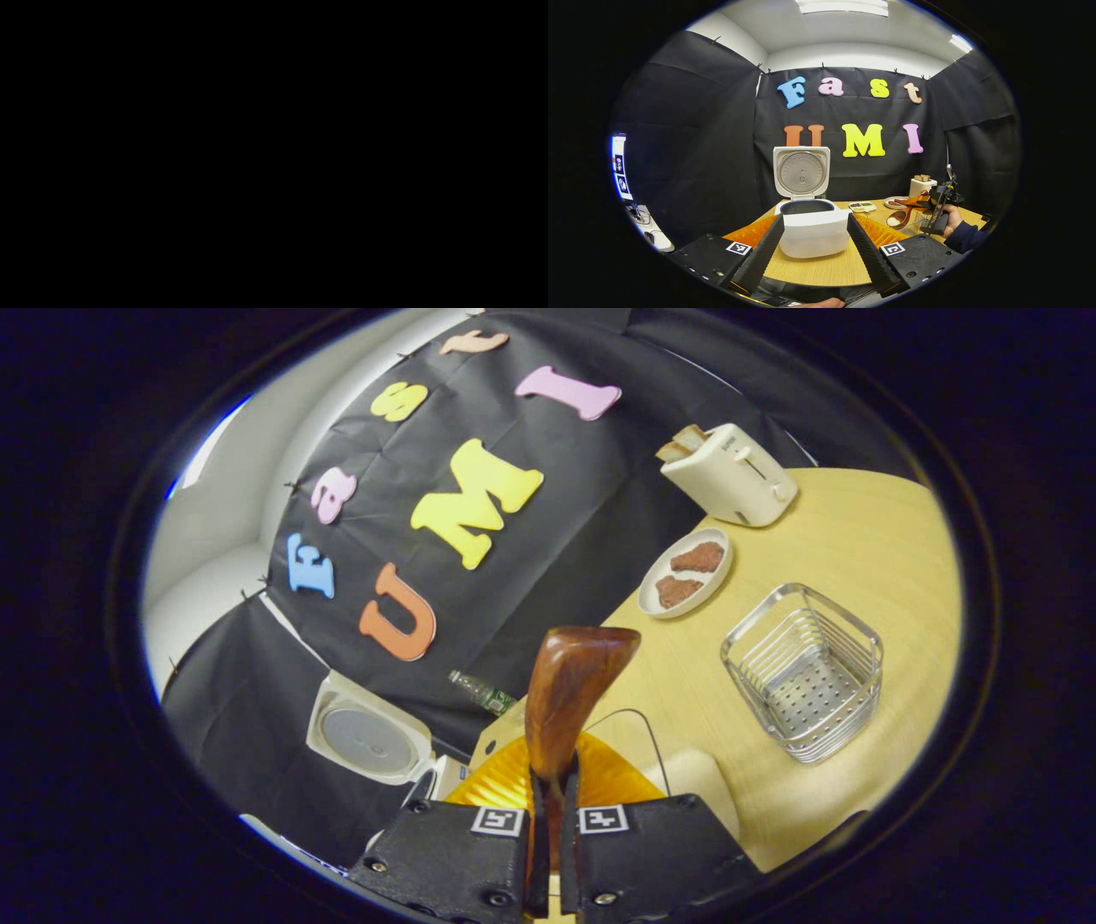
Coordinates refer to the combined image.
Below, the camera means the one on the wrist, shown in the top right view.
- The white rice cooker at (814,233) is how far from the camera?
- 27.9 centimeters
- The orange mat at (754,230) is how far from the camera?
- 9.2 centimeters
- The spot at (761,112) is how far from the camera?
- 105.0 centimeters
- The small divided dish at (863,207) is how far from the camera?
- 70.3 centimeters
- The spot at (823,201) is how far from the camera?
- 51.4 centimeters
- The spot at (779,83) is how far from the camera?
- 108.0 centimeters
- How much distance separates the camera from the spot at (728,196)?
- 75.6 centimeters
